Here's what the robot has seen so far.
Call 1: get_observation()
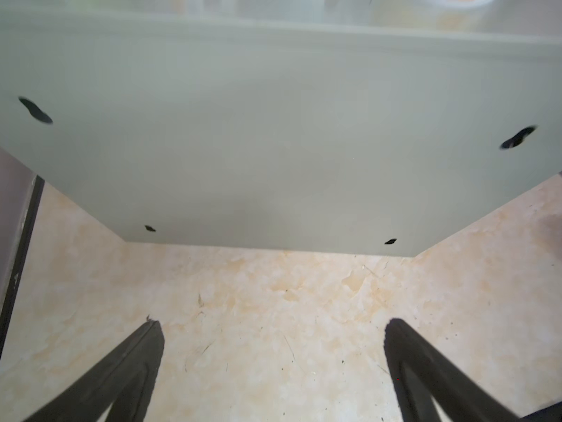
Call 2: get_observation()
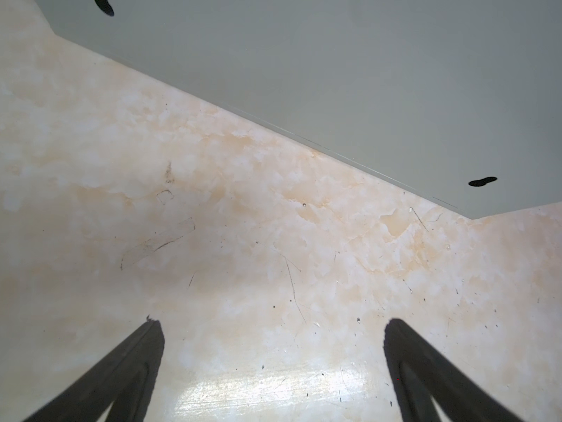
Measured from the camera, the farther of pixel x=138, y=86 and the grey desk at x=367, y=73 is pixel x=138, y=86.
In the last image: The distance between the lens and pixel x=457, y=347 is 11 inches.
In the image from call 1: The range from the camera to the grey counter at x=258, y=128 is 7 inches.
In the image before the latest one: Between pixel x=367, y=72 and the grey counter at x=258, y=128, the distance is 3 inches.
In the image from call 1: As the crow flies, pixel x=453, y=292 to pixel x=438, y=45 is 16 inches.
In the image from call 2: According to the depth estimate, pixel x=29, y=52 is 8 inches from the camera.
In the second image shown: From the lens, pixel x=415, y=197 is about 12 inches away.
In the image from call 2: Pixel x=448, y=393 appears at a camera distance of 3 inches.
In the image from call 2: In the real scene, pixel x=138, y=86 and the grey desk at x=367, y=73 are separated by 9 inches, point to point.
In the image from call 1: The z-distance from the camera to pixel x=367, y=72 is 6 inches.
